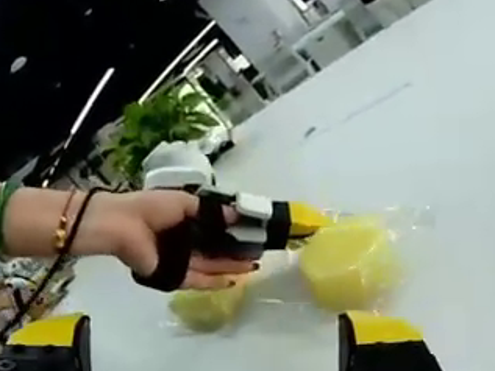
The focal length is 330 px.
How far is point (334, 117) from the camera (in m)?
0.626
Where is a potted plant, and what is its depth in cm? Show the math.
Location: (174, 116)
Endpoints: (113, 160), (199, 95)
Span in the image = √((199 − 113)² + (160 − 95)²) = 108 px
True span ≈ 33.3 cm
Depth = focal length × true span / span in the image = 330 × 33.3 / 108 = 101.7 cm
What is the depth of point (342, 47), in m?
2.938
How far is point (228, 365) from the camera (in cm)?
27.0
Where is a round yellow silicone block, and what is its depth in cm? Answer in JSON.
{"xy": [352, 268], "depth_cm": 21.6}
